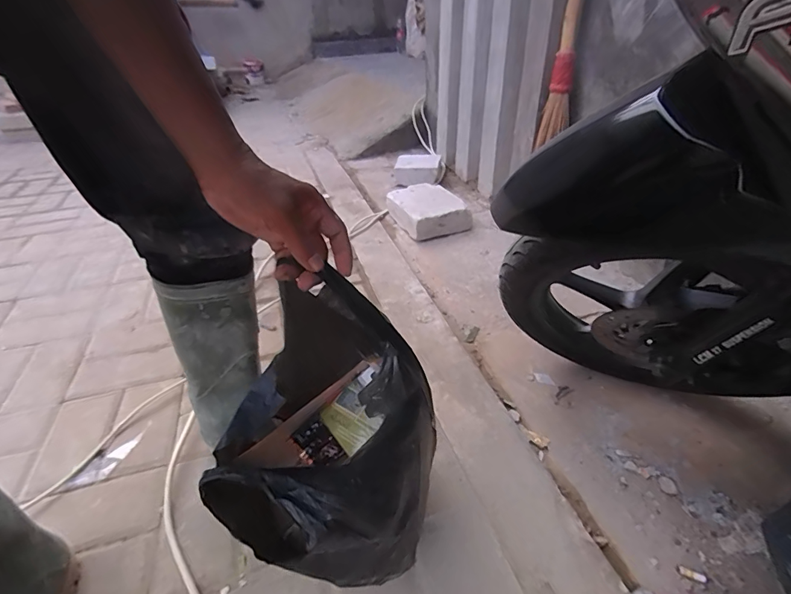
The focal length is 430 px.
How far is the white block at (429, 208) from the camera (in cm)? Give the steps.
Edges: (388, 212), (471, 212)
True span ≈ 26.7 cm
Span in pixels = 471 - 388 = 83 px
Depth = focal length · true span / span in pixels = 430 · 26.7 / 83 = 138.3 cm
